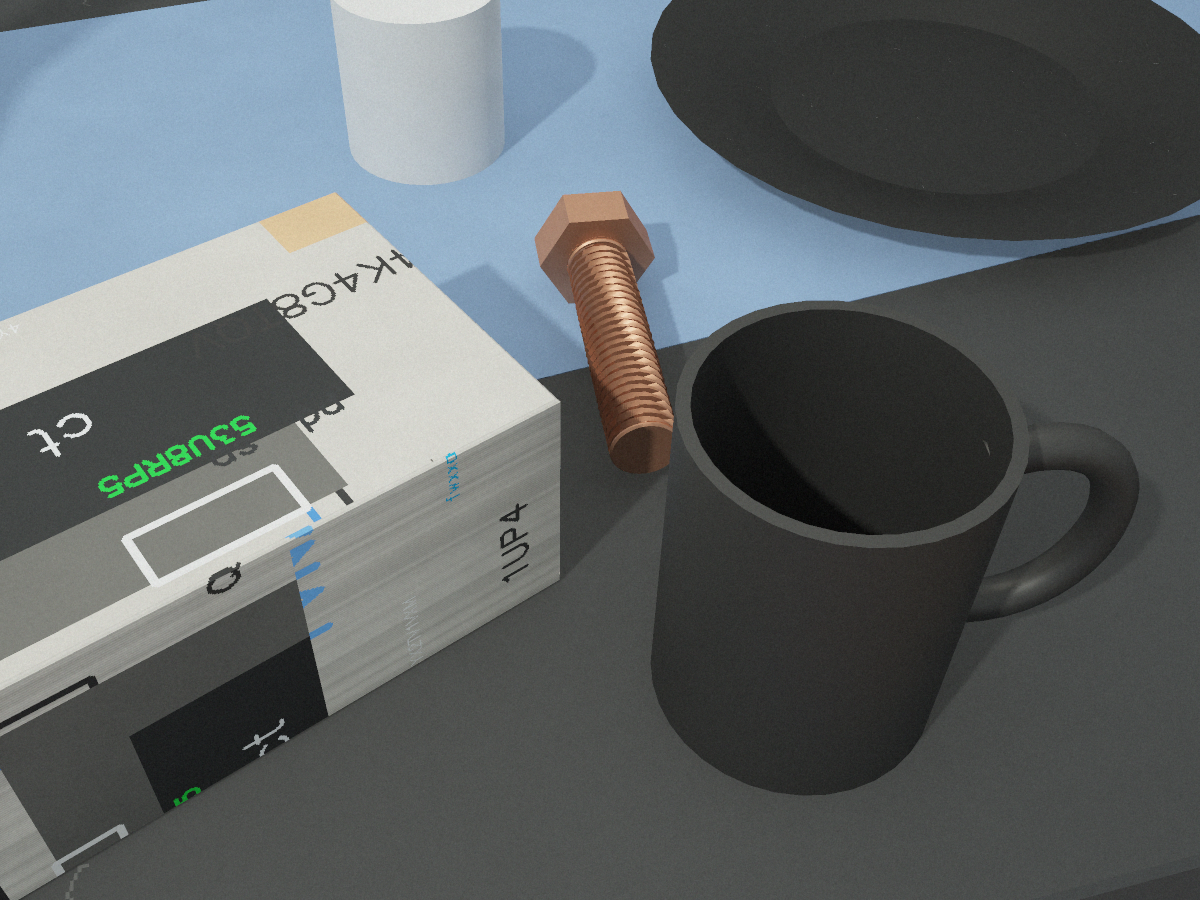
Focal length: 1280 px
depth at the mug at [830, 613] (cm) ... 23.9
d_depth(the point at [588, 230], the point at [557, 448]) (cm) ... 9.4
distance from camera to the point at [289, 543] (cm) ... 25.2
depth order the bolt at [612, 320] vs the plate at [947, 108] - farther ... plate
